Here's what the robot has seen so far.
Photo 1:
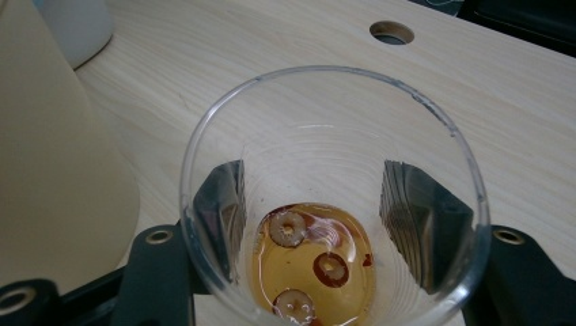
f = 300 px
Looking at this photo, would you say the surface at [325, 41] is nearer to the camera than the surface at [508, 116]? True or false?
false
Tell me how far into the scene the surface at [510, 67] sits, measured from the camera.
30.0 centimeters
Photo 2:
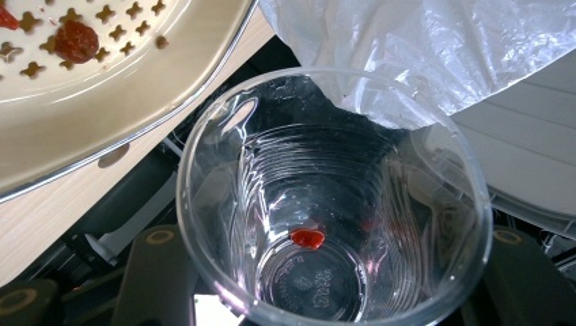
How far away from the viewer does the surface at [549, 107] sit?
25.7 centimeters
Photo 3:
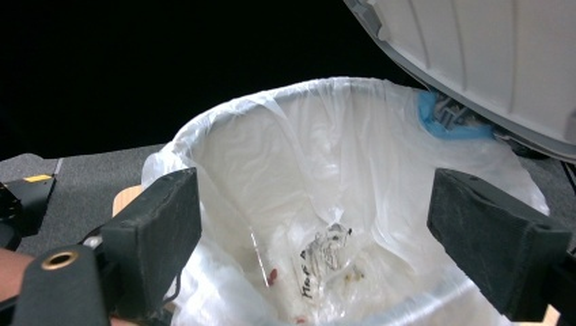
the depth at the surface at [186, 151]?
19.4 centimeters
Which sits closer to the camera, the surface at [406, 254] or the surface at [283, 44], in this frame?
the surface at [406, 254]
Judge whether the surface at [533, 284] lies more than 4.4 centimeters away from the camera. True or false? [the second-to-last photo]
true
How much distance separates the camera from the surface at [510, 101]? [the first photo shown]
26.9 centimeters
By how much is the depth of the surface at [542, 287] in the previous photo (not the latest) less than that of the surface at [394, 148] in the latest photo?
18.9 centimeters
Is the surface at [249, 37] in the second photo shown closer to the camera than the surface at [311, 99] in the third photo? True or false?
false
